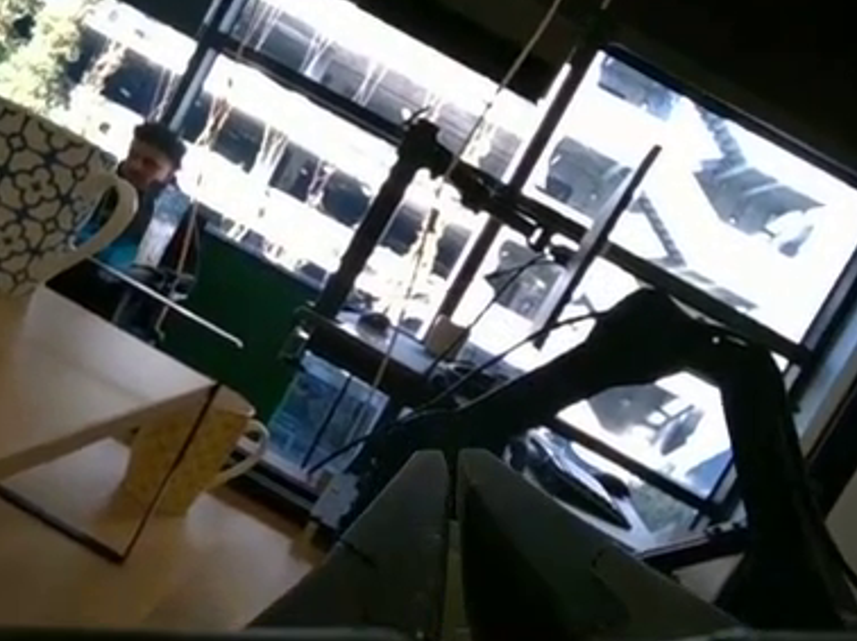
Q: Would a small pan to the right move the handle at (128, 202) closer to the edge of the picture?
A: yes
Q: If you read the photo like a line of English text, does the mug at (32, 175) come before or after the middle?
A: before
Q: Which side of the photo is the handle not on, left or right?
A: right
Q: Which side of centre, right or left, is the only one the mug is absent from?
A: right
